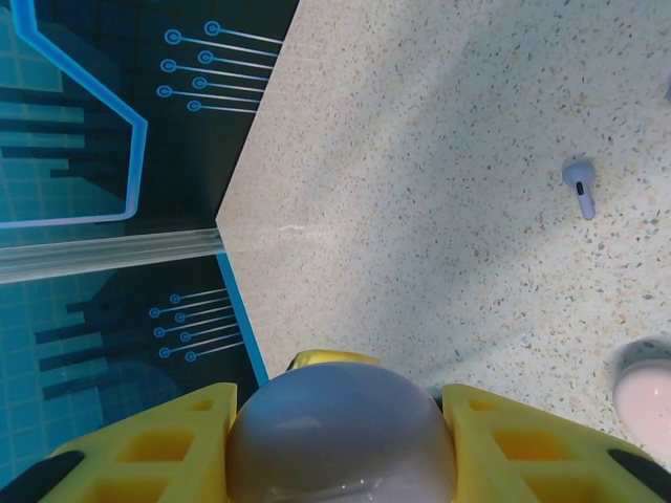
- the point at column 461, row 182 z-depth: 30.9 cm.
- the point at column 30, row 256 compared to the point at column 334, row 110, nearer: The point at column 334, row 110.
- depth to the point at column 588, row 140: 23.3 cm.
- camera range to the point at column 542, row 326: 27.0 cm.
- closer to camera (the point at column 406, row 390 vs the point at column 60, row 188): The point at column 406, row 390.
